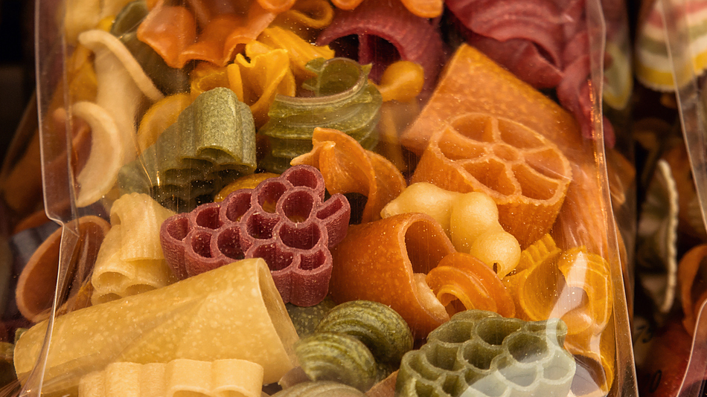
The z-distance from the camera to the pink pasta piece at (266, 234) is 0.23 metres.
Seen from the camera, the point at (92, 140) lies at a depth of 0.26 metres.
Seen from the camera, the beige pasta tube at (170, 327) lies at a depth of 0.22 metres.
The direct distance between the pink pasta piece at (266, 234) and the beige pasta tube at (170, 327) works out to 0.02 metres.
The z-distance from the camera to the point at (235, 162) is 0.24 metres.
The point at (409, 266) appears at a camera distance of 0.22 metres.
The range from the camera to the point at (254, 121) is 0.25 metres.
